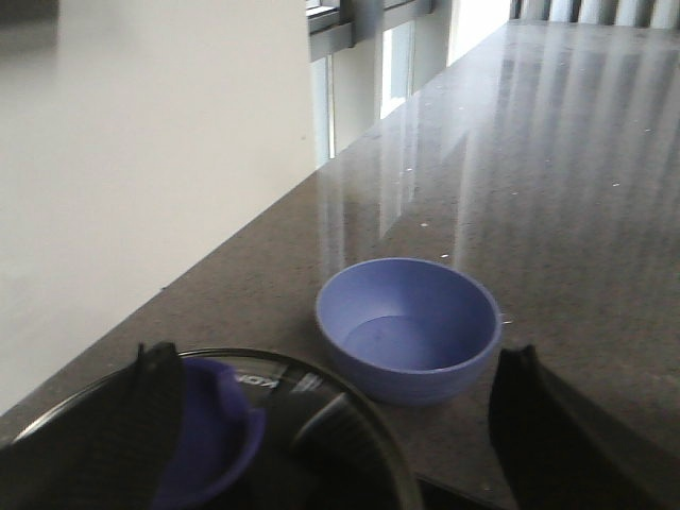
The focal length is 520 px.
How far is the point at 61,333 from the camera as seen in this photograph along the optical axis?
1.450 ft

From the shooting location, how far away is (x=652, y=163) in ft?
2.698

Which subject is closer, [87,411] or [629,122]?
[87,411]

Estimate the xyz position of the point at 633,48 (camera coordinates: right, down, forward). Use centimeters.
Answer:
(84.7, -53.6, 152.9)

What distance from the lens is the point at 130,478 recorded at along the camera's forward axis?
0.273 ft

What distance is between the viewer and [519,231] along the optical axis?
65.0cm

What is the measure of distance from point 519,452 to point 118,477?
67 mm

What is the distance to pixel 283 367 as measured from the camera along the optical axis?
274 mm

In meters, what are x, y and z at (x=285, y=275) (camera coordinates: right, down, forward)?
(-0.060, 0.046, 0.569)

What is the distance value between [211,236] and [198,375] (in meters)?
0.418

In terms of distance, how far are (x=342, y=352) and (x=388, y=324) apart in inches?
3.90

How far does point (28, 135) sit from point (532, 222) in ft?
1.813

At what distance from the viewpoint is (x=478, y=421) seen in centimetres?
40.7

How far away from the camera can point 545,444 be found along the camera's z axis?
0.284 ft

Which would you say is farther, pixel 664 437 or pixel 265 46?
pixel 265 46

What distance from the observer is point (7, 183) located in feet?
1.227

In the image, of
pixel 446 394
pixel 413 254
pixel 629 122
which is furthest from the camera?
pixel 629 122

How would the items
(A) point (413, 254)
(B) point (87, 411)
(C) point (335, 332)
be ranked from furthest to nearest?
(A) point (413, 254) → (C) point (335, 332) → (B) point (87, 411)

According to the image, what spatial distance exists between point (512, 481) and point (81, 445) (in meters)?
0.072

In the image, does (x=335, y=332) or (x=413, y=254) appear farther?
(x=413, y=254)

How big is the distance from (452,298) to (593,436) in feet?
1.287

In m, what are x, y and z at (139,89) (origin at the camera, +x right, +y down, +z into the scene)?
(-0.175, -0.126, 0.461)

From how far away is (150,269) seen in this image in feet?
1.711
